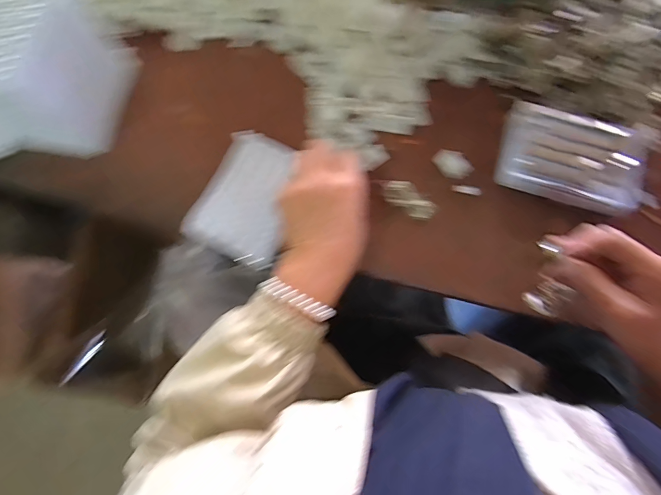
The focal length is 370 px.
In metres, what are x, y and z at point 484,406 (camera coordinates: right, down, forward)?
(0.118, 0.123, 0.286)

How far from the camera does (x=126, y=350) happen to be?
0.934 metres

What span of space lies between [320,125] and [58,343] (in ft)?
2.671

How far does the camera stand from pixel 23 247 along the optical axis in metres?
1.049

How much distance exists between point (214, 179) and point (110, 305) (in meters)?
0.713

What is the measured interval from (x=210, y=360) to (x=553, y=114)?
17.27 inches

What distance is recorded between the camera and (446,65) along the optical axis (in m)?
0.449

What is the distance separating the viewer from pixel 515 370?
425 millimetres

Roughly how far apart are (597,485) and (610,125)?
36.9 cm

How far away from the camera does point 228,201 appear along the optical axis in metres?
0.404

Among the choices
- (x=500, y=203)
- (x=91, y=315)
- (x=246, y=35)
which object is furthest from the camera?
(x=91, y=315)

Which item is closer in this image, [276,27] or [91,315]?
[276,27]

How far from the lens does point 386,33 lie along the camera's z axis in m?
0.431

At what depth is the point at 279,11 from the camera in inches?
18.24

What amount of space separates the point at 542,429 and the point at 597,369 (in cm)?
33.1

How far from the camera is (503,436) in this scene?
0.251 meters

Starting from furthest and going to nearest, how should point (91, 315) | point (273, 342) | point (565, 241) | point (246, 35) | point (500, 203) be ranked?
1. point (91, 315)
2. point (246, 35)
3. point (500, 203)
4. point (565, 241)
5. point (273, 342)

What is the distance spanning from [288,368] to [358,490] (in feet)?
0.400

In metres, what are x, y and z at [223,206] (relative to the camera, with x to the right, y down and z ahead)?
(-0.116, -0.045, 0.403)

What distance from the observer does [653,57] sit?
0.415 metres

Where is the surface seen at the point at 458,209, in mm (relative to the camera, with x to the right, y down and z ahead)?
(146, -43, 422)

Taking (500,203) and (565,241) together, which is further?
(500,203)

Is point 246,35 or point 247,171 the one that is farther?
point 246,35
